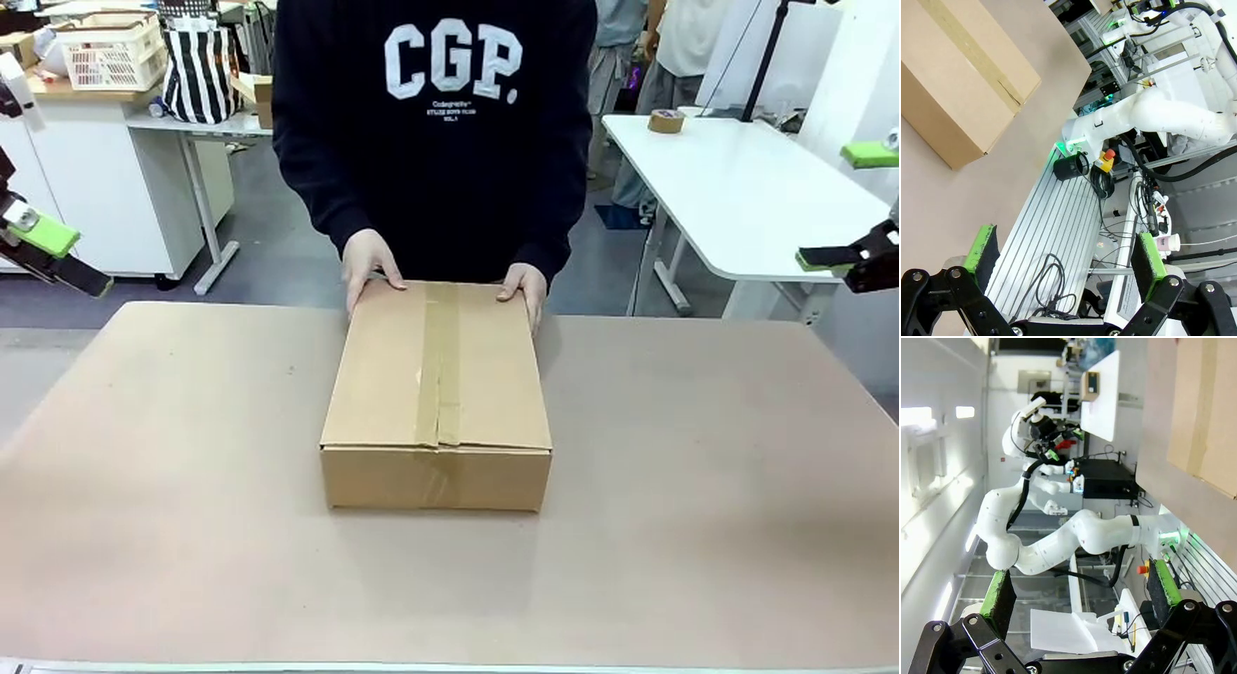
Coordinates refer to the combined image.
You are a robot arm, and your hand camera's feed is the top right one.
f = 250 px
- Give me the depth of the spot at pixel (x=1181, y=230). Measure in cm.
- 276 cm
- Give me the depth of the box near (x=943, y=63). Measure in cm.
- 33 cm
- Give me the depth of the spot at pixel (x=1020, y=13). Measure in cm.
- 71 cm
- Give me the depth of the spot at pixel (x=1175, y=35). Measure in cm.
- 221 cm
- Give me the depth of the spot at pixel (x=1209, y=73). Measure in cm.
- 255 cm
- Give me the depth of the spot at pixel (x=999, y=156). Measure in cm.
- 52 cm
